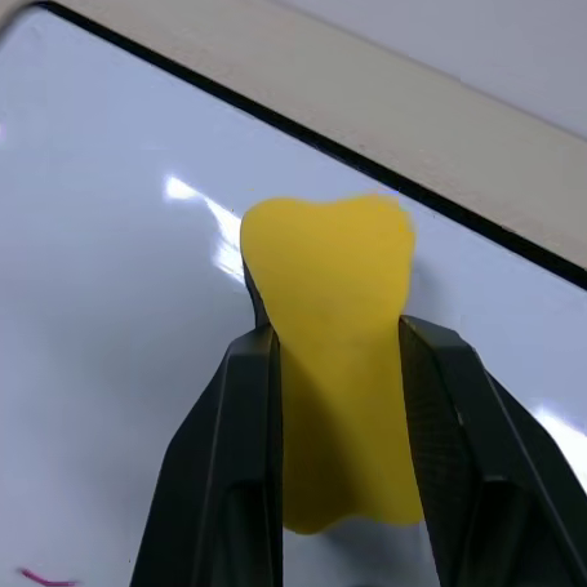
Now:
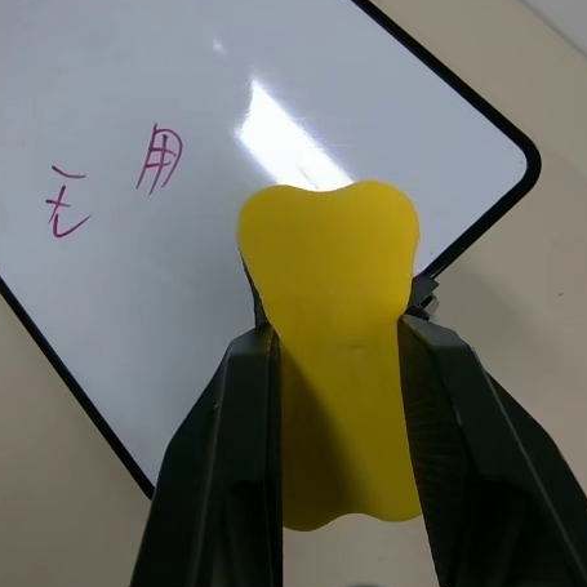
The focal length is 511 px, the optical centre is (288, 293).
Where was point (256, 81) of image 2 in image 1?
hidden
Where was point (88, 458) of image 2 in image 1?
out of view
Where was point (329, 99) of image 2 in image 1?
hidden
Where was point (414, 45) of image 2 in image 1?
[582, 273]
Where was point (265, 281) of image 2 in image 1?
moved
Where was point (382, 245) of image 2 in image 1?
moved
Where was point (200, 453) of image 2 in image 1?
on the gripper
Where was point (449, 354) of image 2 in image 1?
on the gripper
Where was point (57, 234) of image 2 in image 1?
out of view
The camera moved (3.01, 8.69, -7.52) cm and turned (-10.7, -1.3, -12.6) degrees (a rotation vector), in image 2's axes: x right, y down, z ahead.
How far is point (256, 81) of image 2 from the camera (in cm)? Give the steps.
Match in image 1: hidden, so can't triangulate
Depth: about 21.2 cm
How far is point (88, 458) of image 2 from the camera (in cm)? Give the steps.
Match in image 1: out of view, so can't triangulate
Depth: about 21.4 cm
